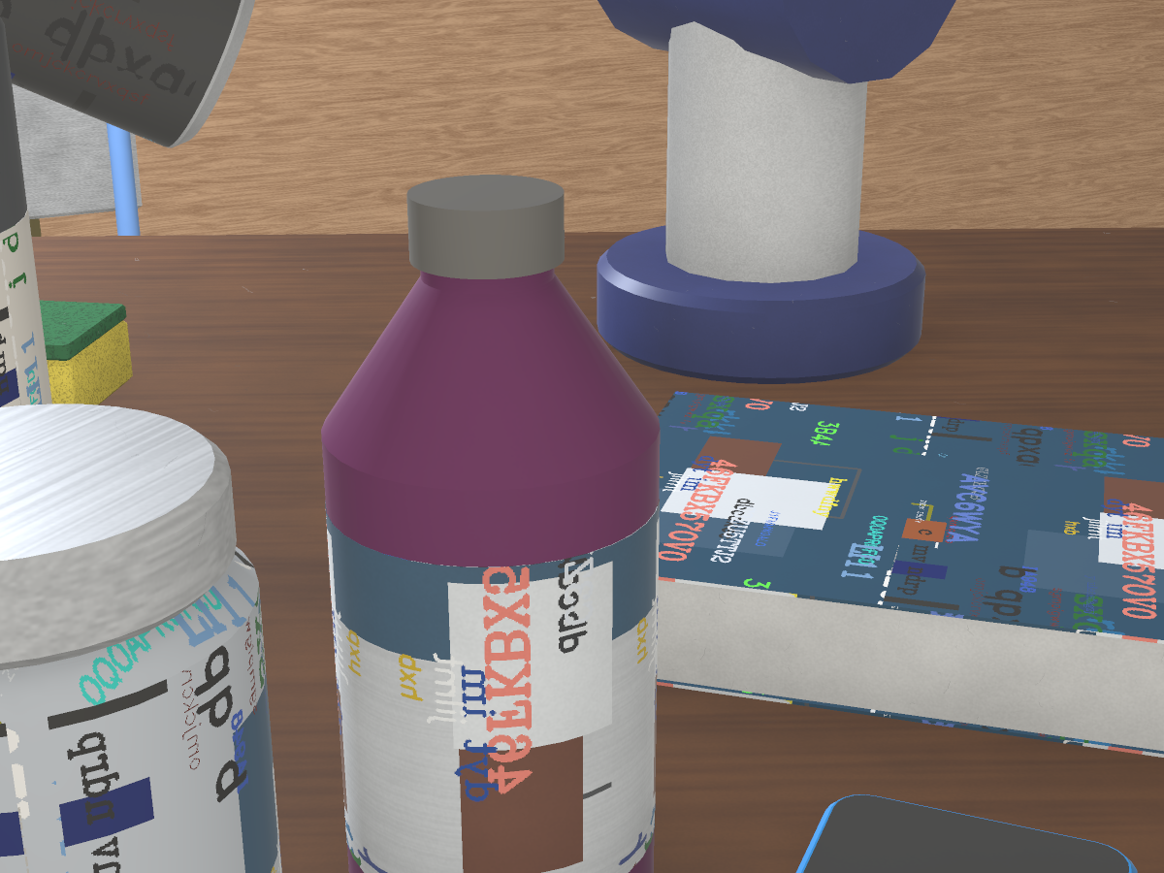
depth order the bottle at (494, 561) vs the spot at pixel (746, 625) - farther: The spot at pixel (746, 625).
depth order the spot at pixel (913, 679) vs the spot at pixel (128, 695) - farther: The spot at pixel (913, 679).
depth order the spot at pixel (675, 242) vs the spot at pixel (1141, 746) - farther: The spot at pixel (675, 242).
